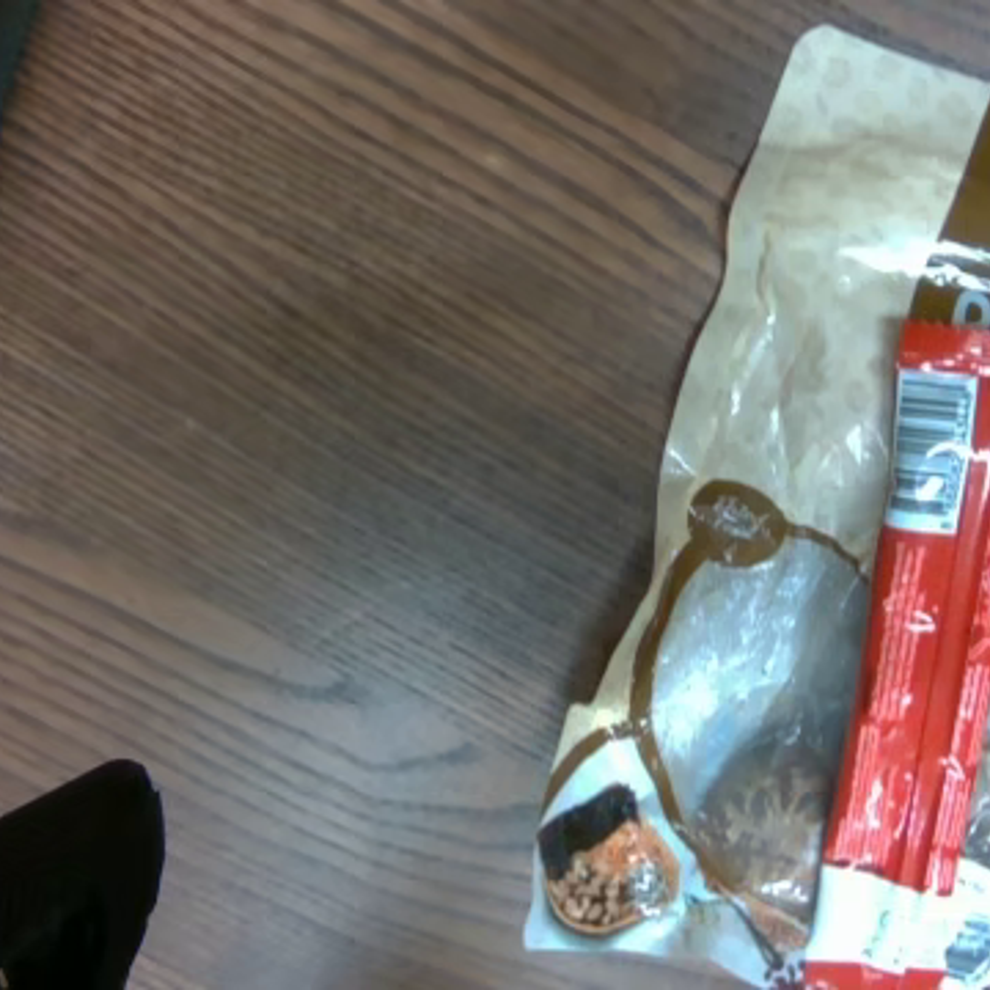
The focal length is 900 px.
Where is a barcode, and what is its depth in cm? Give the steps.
Position in the image: (933, 411)
Opposite edges: (924, 532), (938, 376)
Apparent size = sqrt((938 - 924)^2 + (532 - 376)^2) = 157 px
True size ≈ 3.2 cm
Depth = focal length * true size / apparent size = 900 * 3.2 / 157 = 18.3 cm
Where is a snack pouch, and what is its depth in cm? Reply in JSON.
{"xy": [952, 207], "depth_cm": 18.6}
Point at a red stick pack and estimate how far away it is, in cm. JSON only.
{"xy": [983, 380], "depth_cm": 17.8}
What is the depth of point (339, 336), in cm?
21.7
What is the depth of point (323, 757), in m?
0.25
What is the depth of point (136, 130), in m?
0.21
